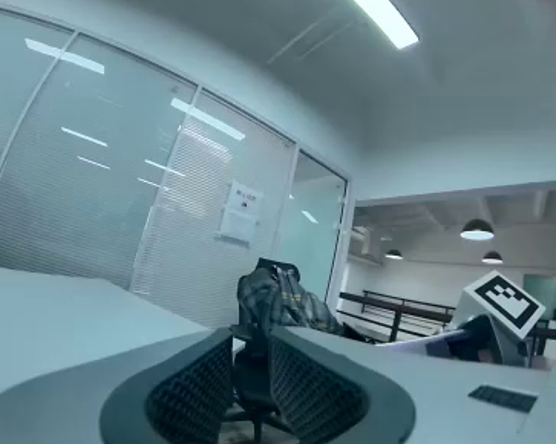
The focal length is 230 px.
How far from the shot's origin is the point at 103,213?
122.6 centimetres

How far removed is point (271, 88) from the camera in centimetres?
212.8

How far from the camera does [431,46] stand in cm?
192.3

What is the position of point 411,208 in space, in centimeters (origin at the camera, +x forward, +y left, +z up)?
(491.4, -298.8, 28.0)

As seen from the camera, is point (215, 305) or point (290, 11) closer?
point (215, 305)

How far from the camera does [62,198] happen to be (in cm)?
105.8

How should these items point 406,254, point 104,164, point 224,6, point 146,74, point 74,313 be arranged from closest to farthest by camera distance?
point 74,313, point 104,164, point 146,74, point 224,6, point 406,254

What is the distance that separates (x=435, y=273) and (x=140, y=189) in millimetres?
6241

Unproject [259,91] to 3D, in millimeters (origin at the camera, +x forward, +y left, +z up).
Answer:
(2035, 153, 1258)

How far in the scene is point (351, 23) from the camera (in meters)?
1.72

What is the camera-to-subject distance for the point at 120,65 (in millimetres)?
1248

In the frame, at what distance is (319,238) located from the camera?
2.55m

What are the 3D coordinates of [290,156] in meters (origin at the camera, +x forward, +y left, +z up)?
(2.242, -0.128, 0.642)

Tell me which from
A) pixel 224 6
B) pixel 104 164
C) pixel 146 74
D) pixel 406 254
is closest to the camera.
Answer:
pixel 104 164

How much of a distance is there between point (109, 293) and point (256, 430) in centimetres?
113.1

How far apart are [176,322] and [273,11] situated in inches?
111.18

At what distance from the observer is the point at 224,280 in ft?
5.77

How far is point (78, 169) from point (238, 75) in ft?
5.11

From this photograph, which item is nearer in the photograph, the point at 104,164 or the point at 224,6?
the point at 104,164

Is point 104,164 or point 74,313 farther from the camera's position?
point 104,164

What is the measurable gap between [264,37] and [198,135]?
1.43m

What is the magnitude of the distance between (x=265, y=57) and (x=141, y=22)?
4.042 ft

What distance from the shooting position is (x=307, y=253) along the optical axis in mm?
2415
